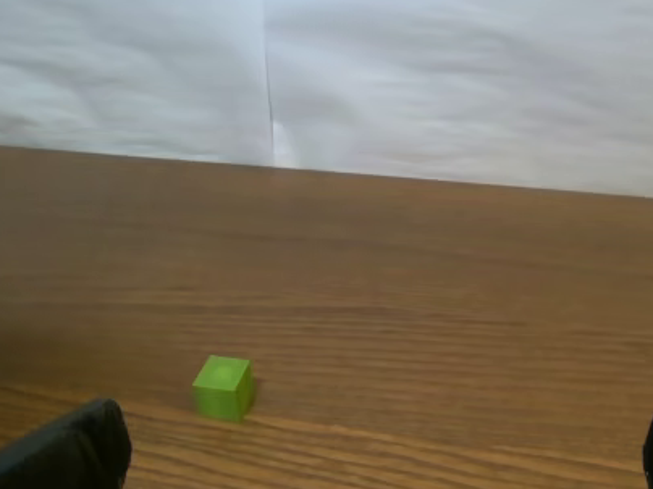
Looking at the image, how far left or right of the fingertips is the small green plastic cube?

Estimate: 96mm to the left.

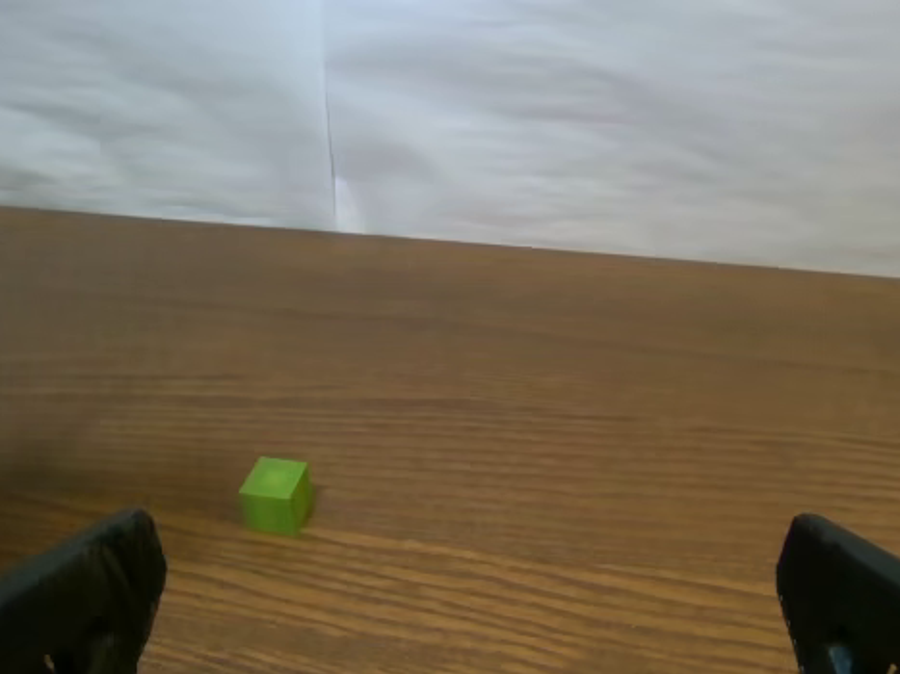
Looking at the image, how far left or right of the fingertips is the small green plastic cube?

Estimate: 96mm to the left.

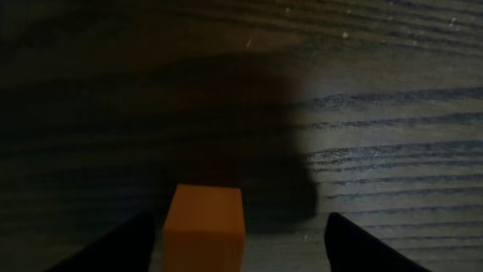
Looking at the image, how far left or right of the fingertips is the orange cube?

Estimate: 8mm to the left.

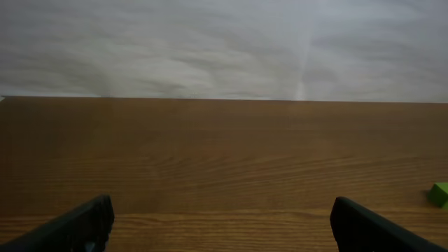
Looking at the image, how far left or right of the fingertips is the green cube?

Estimate: 309mm to the right.

